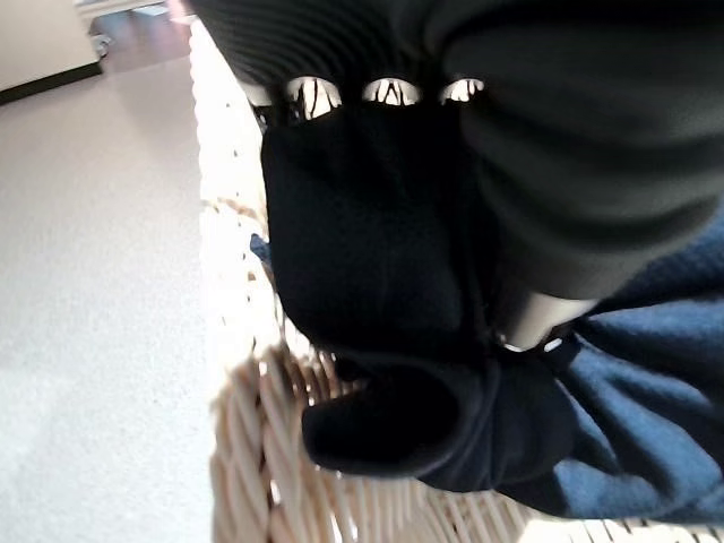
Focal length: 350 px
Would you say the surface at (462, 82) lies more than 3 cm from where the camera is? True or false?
true
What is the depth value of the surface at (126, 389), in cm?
55.7 cm
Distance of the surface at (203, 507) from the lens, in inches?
17.9 in
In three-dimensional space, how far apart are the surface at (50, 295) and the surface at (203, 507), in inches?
21.1 in
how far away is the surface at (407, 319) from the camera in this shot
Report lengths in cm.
7.7 cm
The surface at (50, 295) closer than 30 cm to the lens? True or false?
false
